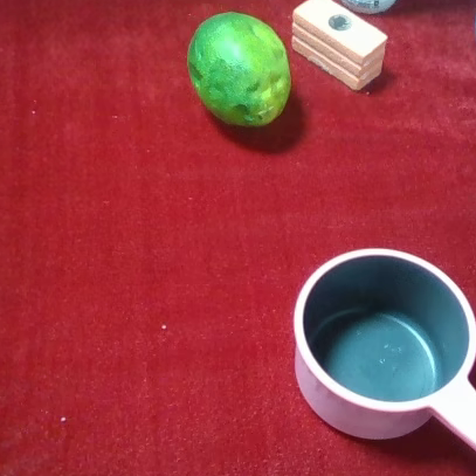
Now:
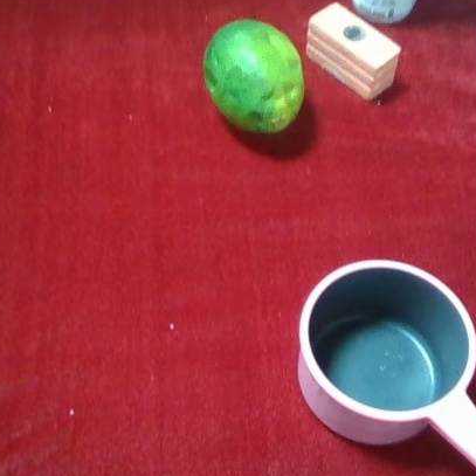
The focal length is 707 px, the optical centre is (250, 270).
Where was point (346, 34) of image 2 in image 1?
[332, 24]
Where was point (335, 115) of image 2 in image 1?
[323, 107]
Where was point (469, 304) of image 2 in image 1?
[468, 292]
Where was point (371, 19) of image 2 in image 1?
[356, 9]
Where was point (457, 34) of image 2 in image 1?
[445, 21]
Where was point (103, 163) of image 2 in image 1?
[89, 164]
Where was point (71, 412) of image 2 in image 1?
[63, 419]
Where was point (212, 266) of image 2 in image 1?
[203, 264]
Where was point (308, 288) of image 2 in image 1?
[301, 281]
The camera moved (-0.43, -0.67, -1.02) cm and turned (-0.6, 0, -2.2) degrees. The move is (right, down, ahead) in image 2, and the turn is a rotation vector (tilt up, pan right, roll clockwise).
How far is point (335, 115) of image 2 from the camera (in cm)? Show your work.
Match in image 1: (323, 107)
Lens distortion: small
Corrected for the turn = (323, 107) rotated by (0.6, 0, 2.2) degrees = (330, 102)
Shift in y = 102 − 115 = -13 px
Pixels from centre = 102 − 270 = -168 px
Depth = (focal length × move down − pixels from centre × move ahead) ÷ shift = (707 × (-0.67) − (-168) × (-1.02)) ÷ (-13) = (-473.69 − 171.36) ÷ (-13) = -645.05 ÷ (-13) = 49.6 cm
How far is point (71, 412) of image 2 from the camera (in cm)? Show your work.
Match in image 1: (63, 419)
Lens distortion: small
Corrected for the turn = (63, 419) rotated by (0.6, 0, 2.2) degrees = (58, 404)
Shift in x = 58 − 71 = -13 px
Pixels from centre = 58 − 250 = -192 px
Depth = (focal length × move right − pixels from centre × move ahead) ÷ shift = (707 × (-0.43) − (-192) × (-1.02)) ÷ (-13) = (-304.01 − 195.84) ÷ (-13) = -499.85 ÷ (-13) = 38.5 cm
